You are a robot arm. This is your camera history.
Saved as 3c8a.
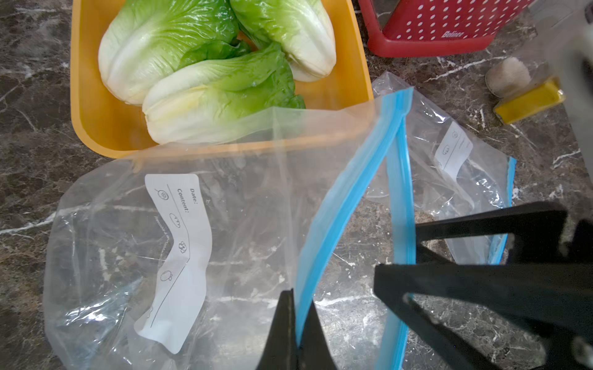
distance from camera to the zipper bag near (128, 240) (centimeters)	26.5
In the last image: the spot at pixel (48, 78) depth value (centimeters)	28.4
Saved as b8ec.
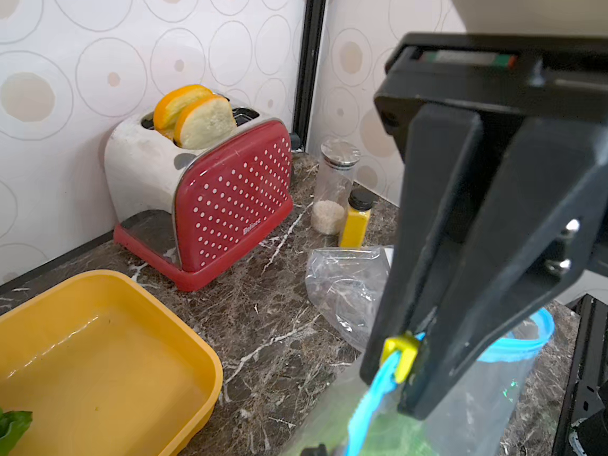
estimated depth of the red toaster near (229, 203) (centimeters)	52.8
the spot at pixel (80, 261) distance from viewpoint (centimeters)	57.4
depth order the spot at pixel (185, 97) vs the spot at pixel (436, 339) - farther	spot at pixel (185, 97)
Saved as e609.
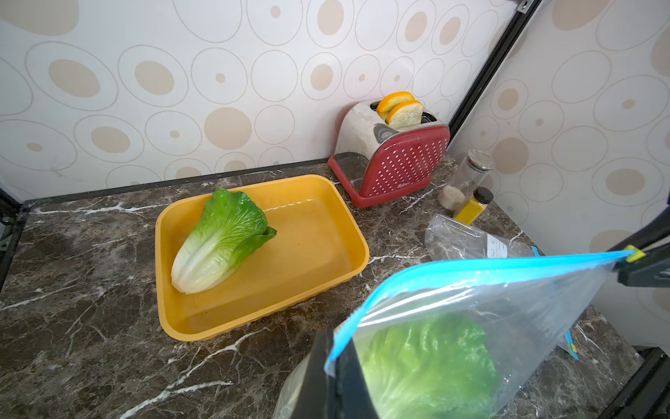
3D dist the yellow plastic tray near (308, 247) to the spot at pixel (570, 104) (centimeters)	73.4
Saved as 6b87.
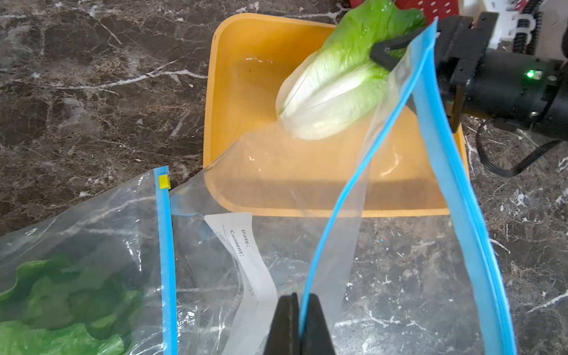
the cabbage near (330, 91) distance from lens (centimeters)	26.7
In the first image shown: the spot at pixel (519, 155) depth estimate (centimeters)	41.1
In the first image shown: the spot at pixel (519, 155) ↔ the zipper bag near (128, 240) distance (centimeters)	68.6
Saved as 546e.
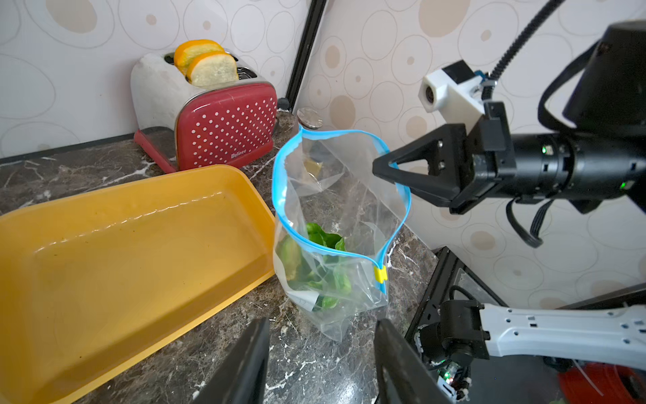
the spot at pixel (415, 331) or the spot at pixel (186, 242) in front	spot at pixel (186, 242)
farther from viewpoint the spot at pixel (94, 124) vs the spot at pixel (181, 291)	spot at pixel (94, 124)
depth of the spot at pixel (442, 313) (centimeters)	42.4
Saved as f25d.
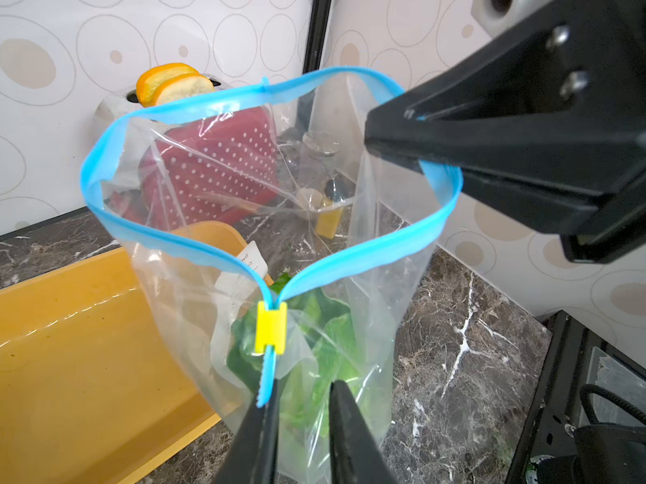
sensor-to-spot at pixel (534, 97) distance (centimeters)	10.8
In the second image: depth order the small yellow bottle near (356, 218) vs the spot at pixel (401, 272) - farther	small yellow bottle near (356, 218)
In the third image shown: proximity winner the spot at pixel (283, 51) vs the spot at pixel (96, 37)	spot at pixel (96, 37)
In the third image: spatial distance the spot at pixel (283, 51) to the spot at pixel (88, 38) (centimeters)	30.9
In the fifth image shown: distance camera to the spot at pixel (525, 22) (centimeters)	43.6
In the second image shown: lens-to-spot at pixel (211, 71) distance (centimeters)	68.7
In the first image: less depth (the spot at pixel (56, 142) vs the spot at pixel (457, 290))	spot at pixel (457, 290)
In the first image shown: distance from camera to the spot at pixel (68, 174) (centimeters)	26.7
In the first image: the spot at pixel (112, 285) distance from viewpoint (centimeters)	25.1
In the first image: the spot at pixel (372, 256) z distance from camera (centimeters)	31.8
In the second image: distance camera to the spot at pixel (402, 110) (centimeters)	12.0
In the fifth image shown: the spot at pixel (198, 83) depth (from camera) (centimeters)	41.3
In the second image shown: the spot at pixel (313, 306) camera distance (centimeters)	56.4
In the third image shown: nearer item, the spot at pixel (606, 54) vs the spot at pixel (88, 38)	spot at pixel (88, 38)
